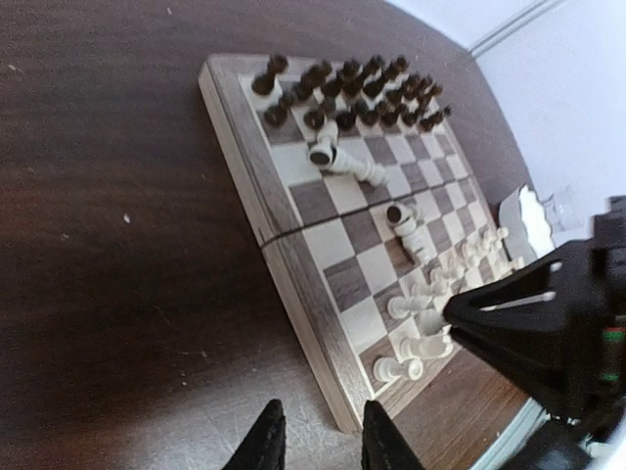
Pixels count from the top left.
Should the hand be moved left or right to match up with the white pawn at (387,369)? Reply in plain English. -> To bring the tool in line with the white pawn at (387,369), nudge it right.
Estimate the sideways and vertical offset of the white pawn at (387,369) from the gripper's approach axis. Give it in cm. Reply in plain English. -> The sideways and vertical offset from the gripper's axis to the white pawn at (387,369) is 4 centimeters right and 7 centimeters down.
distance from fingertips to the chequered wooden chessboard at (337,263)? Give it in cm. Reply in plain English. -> Straight-line range from the fingertips to the chequered wooden chessboard at (337,263): 13 centimeters.
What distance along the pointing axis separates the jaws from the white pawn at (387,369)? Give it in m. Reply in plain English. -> The along-axis distance from the fingertips to the white pawn at (387,369) works out to 0.09 meters.
